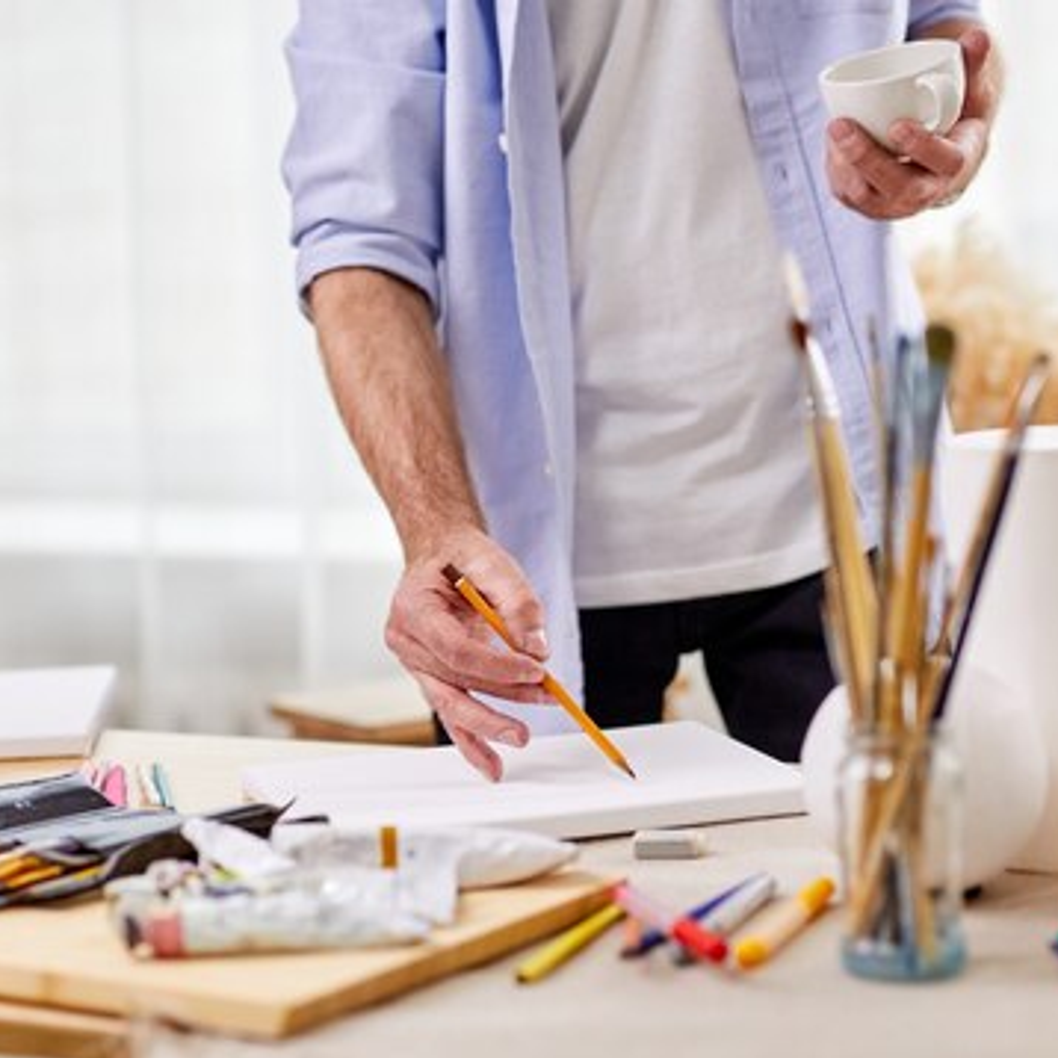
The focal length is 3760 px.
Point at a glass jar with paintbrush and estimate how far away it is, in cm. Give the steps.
Pixel: (899, 648)
Edges: (899, 341), (905, 979)
Apparent size = sqrt((905 - 899)^2 + (979 - 341)^2) = 638 px
Physical size ≈ 31.4 cm
Depth = focal length * physical size / apparent size = 3760 * 31.4 / 638 = 185.1 cm
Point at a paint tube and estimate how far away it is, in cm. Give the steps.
Pixel: (270, 914)
Edges: (116, 917), (421, 917)
Apparent size = 421 - 116 = 305 px
Physical size ≈ 15.3 cm
Depth = focal length * physical size / apparent size = 3760 * 15.3 / 305 = 188.6 cm
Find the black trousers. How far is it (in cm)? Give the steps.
Pixel: (734, 660)
Edges: (583, 660), (831, 666)
Apparent size = sqrt((831 - 583)^2 + (666 - 660)^2) = 248 px
Physical size ≈ 17.9 cm
Depth = focal length * physical size / apparent size = 3760 * 17.9 / 248 = 271.4 cm
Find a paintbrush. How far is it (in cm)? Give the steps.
Pixel: (837, 497)
Edges: (790, 255), (861, 716)
Apparent size = sqrt((861 - 790)^2 + (716 - 255)^2) = 466 px
Physical size ≈ 23.0 cm
Depth = focal length * physical size / apparent size = 3760 * 23.0 / 466 = 185.6 cm
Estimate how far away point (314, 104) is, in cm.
267.9
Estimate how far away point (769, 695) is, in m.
2.689
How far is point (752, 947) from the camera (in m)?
1.894
